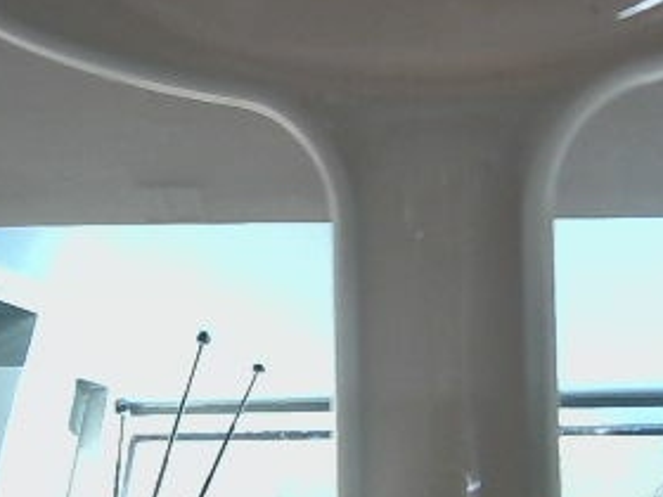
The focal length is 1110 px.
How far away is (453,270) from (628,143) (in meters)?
0.434

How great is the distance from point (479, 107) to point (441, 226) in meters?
0.016

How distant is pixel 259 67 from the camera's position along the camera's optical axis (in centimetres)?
15.4

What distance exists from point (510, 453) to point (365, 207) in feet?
0.121

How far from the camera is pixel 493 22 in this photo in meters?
0.191

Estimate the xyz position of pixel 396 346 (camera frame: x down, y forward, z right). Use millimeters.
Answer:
(13, 142, 8)

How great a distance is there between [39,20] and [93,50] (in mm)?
11

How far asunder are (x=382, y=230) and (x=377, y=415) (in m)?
0.024

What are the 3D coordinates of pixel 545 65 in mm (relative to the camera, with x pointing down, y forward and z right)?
(-24, 149, 29)

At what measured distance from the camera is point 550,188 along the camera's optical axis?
0.479 ft

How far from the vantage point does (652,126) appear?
0.544 metres

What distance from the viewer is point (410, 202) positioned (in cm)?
14.4

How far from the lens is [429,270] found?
5.61 inches

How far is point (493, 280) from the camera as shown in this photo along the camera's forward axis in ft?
0.464

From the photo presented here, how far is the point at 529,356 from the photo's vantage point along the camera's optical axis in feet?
0.460

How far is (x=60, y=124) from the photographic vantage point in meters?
0.557

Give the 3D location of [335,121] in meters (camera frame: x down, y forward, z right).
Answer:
(-0.017, 0.148, 0.001)

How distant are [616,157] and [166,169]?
0.229m
